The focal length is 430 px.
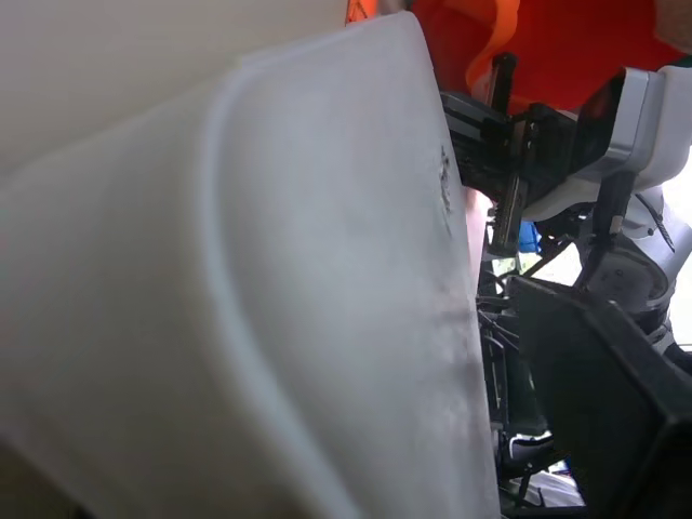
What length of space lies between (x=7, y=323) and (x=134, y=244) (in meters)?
0.02

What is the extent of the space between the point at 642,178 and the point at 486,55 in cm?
14.2

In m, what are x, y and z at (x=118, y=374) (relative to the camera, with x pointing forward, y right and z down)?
(0.058, -0.031, 0.016)

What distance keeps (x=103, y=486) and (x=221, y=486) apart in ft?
0.07

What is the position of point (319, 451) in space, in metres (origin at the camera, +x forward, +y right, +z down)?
(0.061, -0.004, 0.027)

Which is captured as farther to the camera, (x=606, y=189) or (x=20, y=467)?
(x=606, y=189)

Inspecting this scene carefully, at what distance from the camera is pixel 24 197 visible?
0.06m

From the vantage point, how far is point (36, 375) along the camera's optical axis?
0.197 ft

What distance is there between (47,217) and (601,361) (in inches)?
3.35

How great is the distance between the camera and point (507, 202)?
0.21 m

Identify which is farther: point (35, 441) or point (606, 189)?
point (606, 189)

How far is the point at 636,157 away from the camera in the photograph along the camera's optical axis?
6.26 inches

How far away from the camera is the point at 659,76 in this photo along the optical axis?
0.504ft

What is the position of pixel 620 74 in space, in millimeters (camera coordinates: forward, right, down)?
(158, 103, -71)

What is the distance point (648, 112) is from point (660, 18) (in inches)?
5.18

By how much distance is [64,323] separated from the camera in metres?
0.06

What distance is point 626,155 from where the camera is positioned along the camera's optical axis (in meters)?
0.16

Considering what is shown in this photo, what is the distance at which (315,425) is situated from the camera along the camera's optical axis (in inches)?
2.40

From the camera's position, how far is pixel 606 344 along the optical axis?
65 millimetres

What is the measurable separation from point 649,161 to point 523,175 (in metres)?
0.06
